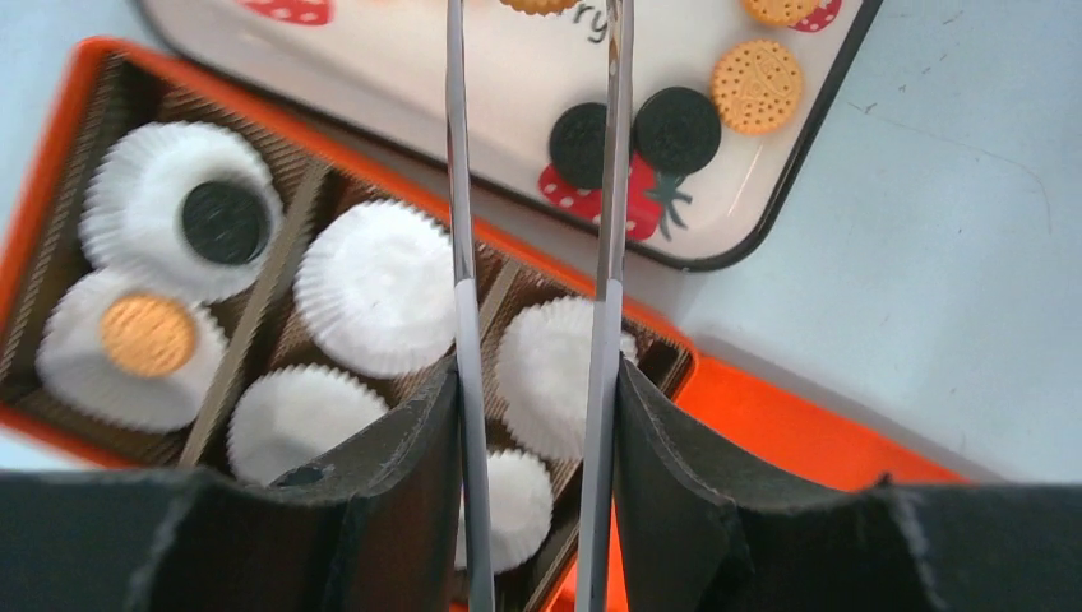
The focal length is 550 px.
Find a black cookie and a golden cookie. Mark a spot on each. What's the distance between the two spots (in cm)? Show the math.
Black cookie: pixel (678, 121), depth: about 29.1 cm
Golden cookie: pixel (757, 88), depth: about 29.0 cm
Offset in the image plane: about 4.5 cm
Depth offset = 29.1 - 29.0 = 0.1 cm
Straight-line distance = sqrt(offset in the image plane^2 + depth offset^2) = sqrt(4.5^2 + 0.1^2) = 4.5 cm
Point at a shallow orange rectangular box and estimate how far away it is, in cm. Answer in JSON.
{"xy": [817, 445], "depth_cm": 35.0}
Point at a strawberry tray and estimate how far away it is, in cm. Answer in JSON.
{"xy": [343, 56], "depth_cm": 29.0}
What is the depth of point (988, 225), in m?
0.33
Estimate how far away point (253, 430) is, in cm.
31.6
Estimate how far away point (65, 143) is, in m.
0.25
